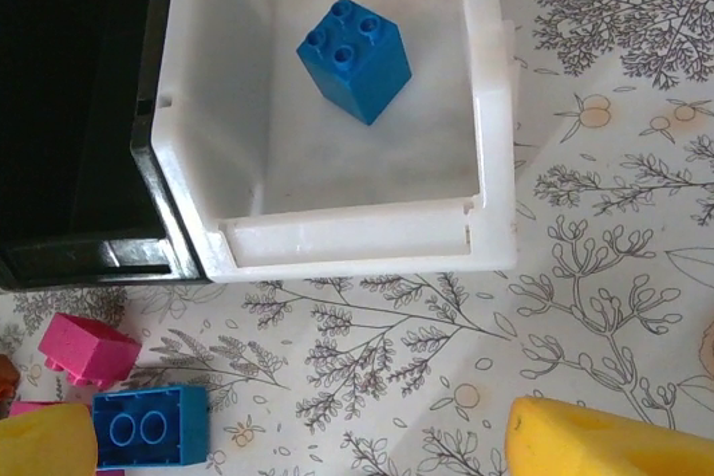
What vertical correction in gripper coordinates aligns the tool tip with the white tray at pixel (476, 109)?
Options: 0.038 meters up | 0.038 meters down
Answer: 0.038 meters up
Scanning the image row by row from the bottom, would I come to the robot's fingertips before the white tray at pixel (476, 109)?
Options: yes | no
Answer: yes
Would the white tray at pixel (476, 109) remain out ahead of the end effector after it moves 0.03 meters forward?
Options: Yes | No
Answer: Yes
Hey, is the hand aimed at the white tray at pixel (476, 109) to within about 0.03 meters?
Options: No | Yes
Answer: No
